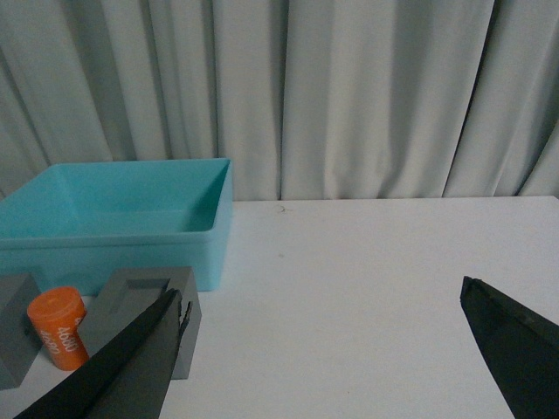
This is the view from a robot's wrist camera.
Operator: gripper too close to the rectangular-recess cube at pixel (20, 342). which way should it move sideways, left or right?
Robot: right
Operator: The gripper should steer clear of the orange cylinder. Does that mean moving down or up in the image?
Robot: up
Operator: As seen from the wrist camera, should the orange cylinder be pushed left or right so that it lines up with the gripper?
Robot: right
